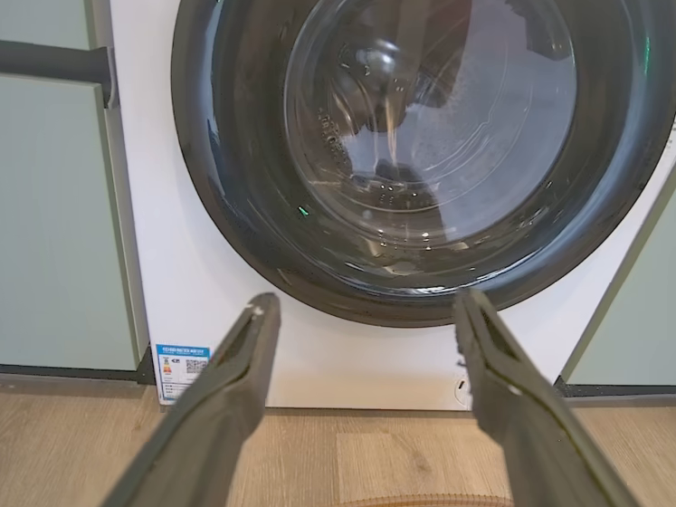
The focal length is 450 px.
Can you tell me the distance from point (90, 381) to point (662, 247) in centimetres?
86.7

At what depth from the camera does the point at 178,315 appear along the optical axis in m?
0.57

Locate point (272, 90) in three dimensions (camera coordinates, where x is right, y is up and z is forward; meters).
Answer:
(-0.061, 0.153, 0.423)

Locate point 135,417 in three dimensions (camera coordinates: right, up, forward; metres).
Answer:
(-0.295, -0.241, 0.674)

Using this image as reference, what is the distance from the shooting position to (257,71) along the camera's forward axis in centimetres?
40.6

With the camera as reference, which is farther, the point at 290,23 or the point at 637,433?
the point at 637,433

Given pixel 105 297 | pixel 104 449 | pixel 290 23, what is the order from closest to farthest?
pixel 290 23 → pixel 105 297 → pixel 104 449

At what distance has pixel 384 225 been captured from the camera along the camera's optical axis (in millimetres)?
517

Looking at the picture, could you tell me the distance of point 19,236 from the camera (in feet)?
1.68

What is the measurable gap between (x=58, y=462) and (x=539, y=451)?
0.72 m

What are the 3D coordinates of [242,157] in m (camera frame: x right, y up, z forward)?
(-0.093, 0.094, 0.443)

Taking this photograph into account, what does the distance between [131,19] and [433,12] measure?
0.874 ft

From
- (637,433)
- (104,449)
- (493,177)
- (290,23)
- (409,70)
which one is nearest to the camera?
(290,23)

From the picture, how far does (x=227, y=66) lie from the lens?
39.3 cm

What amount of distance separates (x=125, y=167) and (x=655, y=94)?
539 millimetres

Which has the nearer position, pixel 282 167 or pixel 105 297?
pixel 282 167

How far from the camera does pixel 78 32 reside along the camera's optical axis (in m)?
0.40

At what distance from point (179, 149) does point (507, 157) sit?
0.35 meters

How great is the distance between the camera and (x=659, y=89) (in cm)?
40.3

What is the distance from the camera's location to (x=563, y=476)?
58 mm

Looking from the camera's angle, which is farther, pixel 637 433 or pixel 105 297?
pixel 637 433

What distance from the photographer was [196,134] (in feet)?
1.37

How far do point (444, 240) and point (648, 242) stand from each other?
29.4 centimetres
